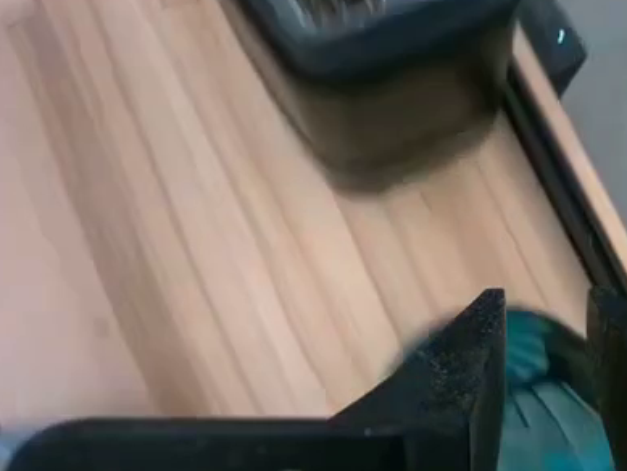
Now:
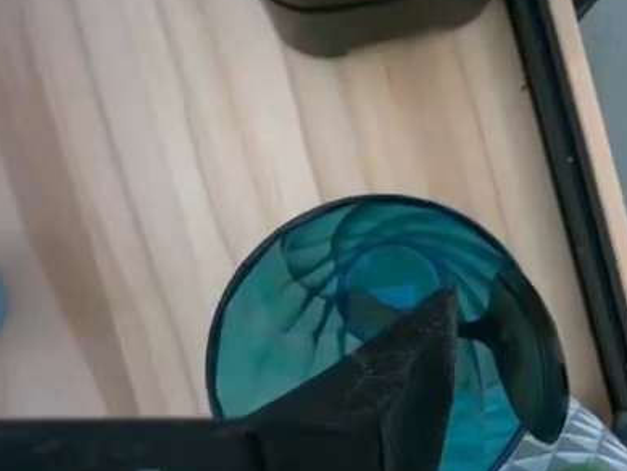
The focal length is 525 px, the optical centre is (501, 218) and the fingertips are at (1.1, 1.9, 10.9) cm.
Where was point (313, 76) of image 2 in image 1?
[364, 214]
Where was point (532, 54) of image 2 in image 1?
[540, 157]
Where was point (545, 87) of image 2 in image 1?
[556, 182]
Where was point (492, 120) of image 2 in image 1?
[518, 221]
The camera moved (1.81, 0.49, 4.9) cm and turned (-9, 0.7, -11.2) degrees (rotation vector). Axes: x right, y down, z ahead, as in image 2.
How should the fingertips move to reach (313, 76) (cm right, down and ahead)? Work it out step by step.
Same point in image 1: (364, 214)
Lens distortion: small
With the camera's turn undone = (364, 214) rotated by (9, -0.7, 11.2) degrees = (366, 103)
Disparity in x = 366 - 313 = 53 px
Pixels from centre = 366 - 501 = -135 px
Depth = (focal length * move right - pixels from centre * move ahead) / disparity = (525 * 1.81 - (-135) * 4.9) / 53 = (950.25 - (-661.5)) / 53 = 1611.75 / 53 = 30.4 cm
Right of the camera = (x - centre x) * depth / focal length = (313 - 501) * 30.4 / 525 = -10.9 cm
Down from the camera = (y - centre y) * depth / focal length = (76 - 218) * 30.4 / 525 = -8.2 cm
Offset = (right, down, depth) - fingertips = (-10.9, -8.2, 30.4) - (1.1, 1.9, 10.9) = (-12.0, -10.1, 19.5) cm
Would the fingertips close on that exact spot? no
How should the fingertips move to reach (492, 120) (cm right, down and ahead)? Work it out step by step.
Same point in image 1: (518, 221)
Lens distortion: small
With the camera's turn undone = (518, 221) rotated by (9, -0.7, 11.2) degrees = (519, 141)
Disparity in x = 519 - 492 = 27 px
Pixels from centre = 519 - 501 = 18 px
Depth = (focal length * move right - pixels from centre * move ahead) / disparity = (525 * 1.81 - 18 * 4.9) / 27 = (950.25 - 88.2) / 27 = 862.05 / 27 = 31.9 cm
Right of the camera = (x - centre x) * depth / focal length = (492 - 501) * 31.9 / 525 = -0.5 cm
Down from the camera = (y - centre y) * depth / focal length = (120 - 218) * 31.9 / 525 = -6.0 cm
Offset = (right, down, depth) - fingertips = (-0.5, -6.0, 31.9) - (1.1, 1.9, 10.9) = (-1.6, -7.9, 21.0) cm
Would the fingertips close on that exact spot? no
